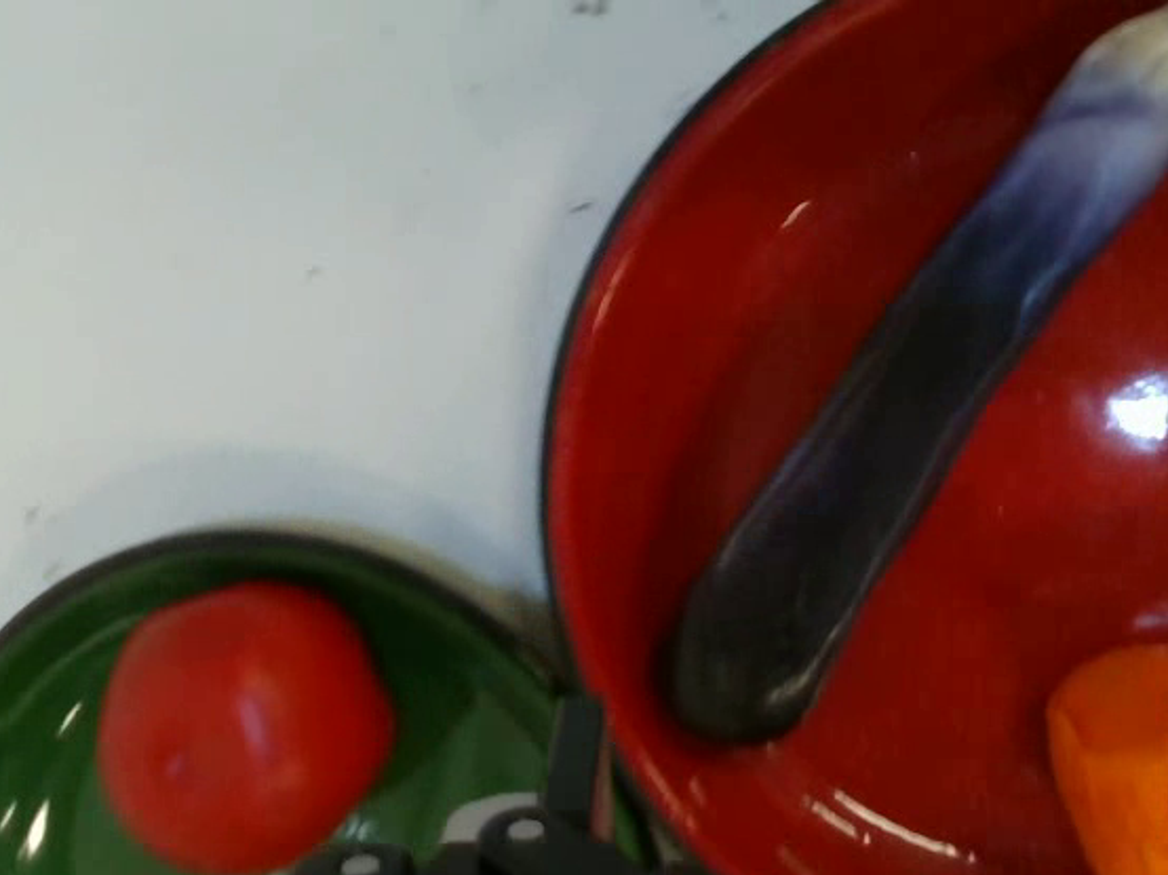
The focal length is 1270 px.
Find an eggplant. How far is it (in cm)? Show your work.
Location: (772, 606)
Edge pixels: (890, 307), (1000, 381)
Apparent size = sqrt((1000 - 890)**2 + (381 - 307)**2) = 133 px
Actual size ~ 2.9 cm
Depth = focal length * actual size / apparent size = 1270 * 2.9 / 133 = 27.7 cm
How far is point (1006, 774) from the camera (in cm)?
32.1
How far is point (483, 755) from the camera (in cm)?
34.6
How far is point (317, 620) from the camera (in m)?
0.319
